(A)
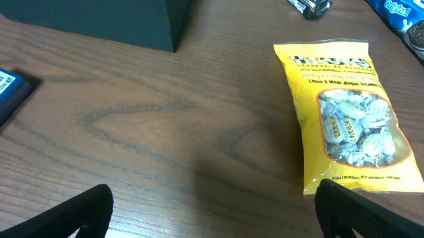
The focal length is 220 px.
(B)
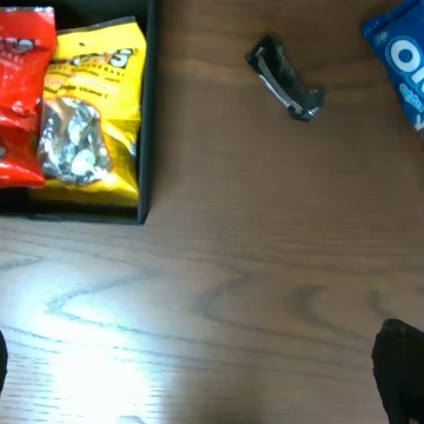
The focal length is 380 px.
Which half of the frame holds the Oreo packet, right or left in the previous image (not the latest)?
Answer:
right
